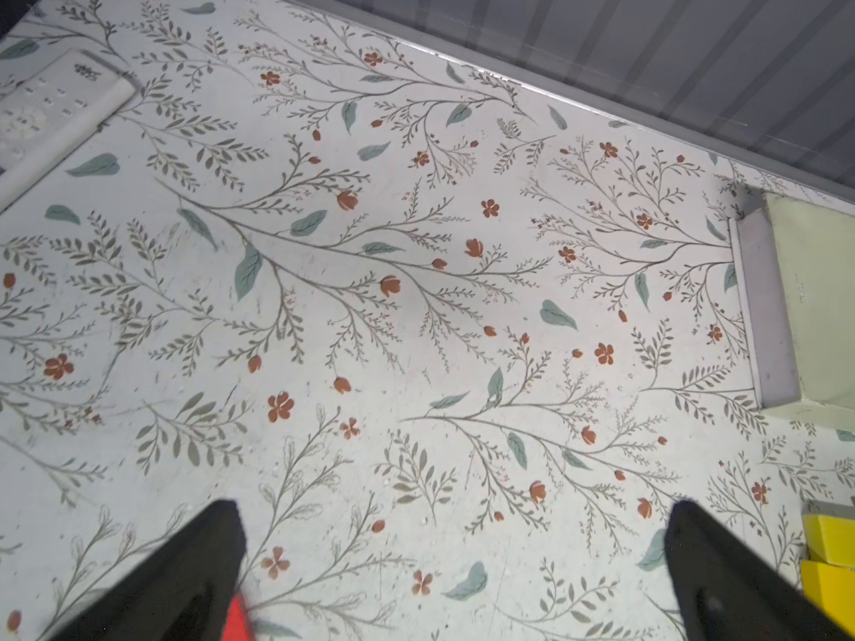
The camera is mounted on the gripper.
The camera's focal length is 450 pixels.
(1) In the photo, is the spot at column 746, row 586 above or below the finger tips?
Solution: Below
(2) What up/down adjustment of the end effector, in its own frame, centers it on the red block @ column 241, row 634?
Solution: Down 16.1cm
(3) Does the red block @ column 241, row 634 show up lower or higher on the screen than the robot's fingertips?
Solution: Lower
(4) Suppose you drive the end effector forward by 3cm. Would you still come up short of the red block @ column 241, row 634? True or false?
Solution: True
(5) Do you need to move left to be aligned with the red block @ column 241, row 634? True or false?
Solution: True
